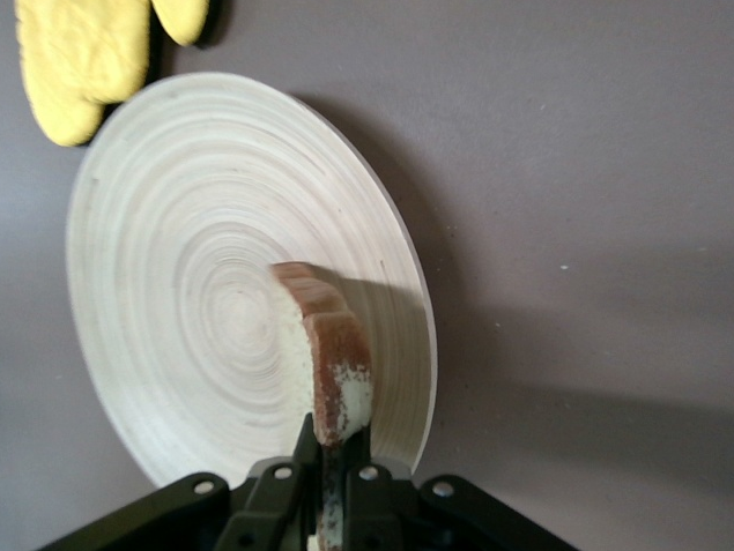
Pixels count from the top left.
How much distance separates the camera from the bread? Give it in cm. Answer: 13.6 centimetres
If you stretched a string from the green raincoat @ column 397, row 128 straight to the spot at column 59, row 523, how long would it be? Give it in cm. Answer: not in frame
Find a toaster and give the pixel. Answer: not in this picture
